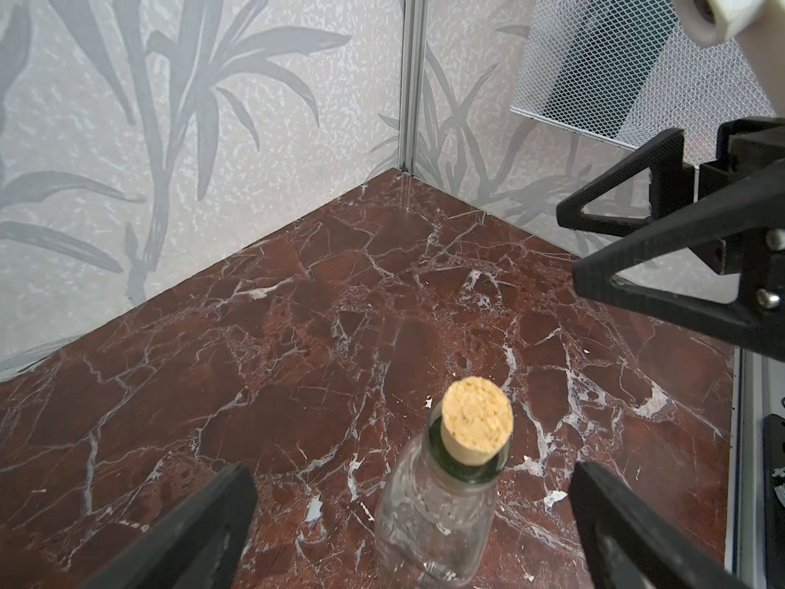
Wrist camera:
Is the cork's width under 5 cm? Answer yes or no.
yes
From where this photo was taken, how far away is the cork? Use centimetres. Just the number.
10.5
